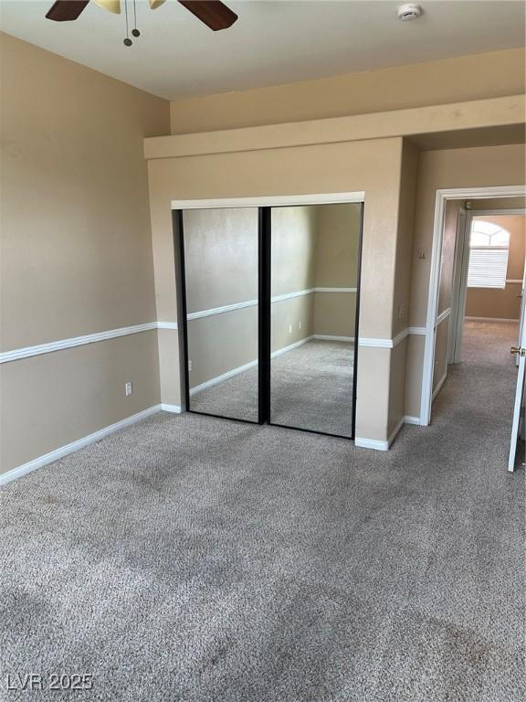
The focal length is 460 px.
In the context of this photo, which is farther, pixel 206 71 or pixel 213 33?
pixel 206 71

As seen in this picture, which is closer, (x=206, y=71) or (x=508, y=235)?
(x=206, y=71)

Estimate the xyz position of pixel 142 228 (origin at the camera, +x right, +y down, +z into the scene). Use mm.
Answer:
(-1058, -1082, 4074)

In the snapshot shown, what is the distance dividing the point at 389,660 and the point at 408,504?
1.19 metres

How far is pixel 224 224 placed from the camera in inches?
158

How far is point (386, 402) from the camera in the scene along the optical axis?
3598mm

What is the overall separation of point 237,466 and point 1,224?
2263mm

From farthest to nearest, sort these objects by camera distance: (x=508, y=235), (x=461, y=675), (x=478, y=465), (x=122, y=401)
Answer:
(x=508, y=235) → (x=122, y=401) → (x=478, y=465) → (x=461, y=675)

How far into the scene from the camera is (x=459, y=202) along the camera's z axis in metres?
5.04

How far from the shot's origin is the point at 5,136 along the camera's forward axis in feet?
9.59

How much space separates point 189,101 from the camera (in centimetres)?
410

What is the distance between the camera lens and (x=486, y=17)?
2645mm

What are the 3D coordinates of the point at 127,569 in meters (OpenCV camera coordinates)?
(-0.68, 1.10, 2.32)

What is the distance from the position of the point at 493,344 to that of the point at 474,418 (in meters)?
3.74

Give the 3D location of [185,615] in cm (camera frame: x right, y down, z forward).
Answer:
(-34, 116, 204)

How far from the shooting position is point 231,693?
1688 mm

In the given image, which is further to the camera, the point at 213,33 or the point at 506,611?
the point at 213,33

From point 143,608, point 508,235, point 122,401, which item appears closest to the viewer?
point 143,608

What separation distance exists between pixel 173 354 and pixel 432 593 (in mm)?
2954

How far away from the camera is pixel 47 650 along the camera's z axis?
1859mm

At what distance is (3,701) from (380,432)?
2.80 meters

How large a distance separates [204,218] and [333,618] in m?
3.22

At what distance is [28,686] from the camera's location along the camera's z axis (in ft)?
5.62
